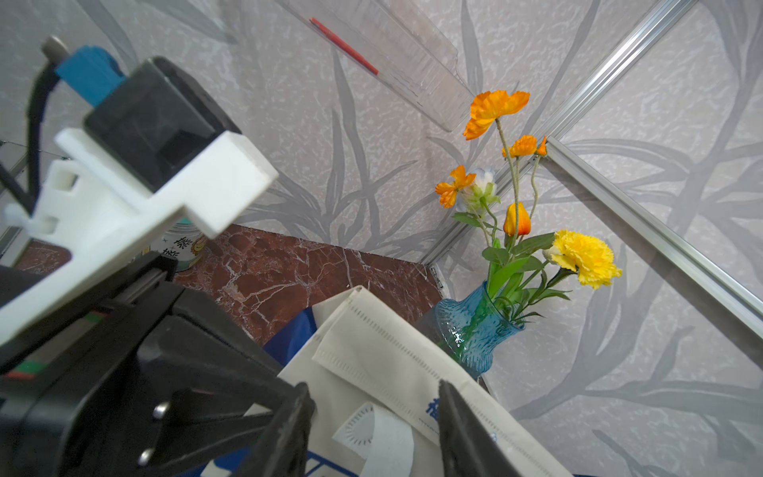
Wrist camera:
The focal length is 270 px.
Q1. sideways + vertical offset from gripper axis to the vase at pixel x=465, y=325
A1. 5.6 inches right and 8.4 inches down

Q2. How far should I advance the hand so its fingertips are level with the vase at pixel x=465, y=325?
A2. 10.3 inches

